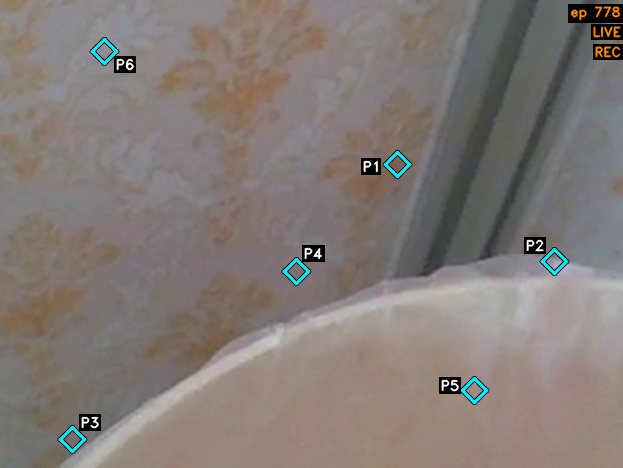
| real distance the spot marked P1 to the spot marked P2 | 8.1 centimetres |
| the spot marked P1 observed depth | 36.2 centimetres |
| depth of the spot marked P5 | 20.0 centimetres |
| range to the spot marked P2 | 38.5 centimetres |
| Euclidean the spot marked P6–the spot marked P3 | 17.2 centimetres |
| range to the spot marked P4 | 36.7 centimetres |
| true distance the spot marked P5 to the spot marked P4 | 17.3 centimetres |
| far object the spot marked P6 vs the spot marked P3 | the spot marked P3 |
